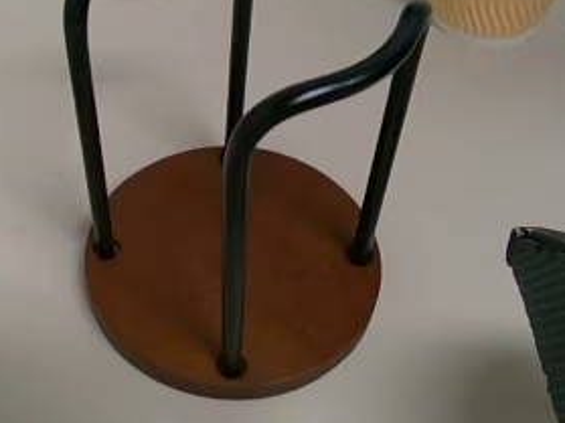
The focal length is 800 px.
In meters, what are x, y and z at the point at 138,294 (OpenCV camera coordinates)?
(-0.050, 0.029, 0.275)

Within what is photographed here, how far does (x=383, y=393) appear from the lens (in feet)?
0.892

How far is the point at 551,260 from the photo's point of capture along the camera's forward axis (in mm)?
101

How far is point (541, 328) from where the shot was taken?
0.343 ft

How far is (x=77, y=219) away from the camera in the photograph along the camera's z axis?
301 millimetres

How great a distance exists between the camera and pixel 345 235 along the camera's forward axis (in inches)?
11.79

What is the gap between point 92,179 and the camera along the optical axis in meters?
0.257

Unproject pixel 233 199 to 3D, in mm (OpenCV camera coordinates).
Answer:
(-12, -3, 198)

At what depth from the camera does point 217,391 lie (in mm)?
261

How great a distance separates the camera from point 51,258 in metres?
0.290

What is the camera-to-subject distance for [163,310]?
27.2 centimetres
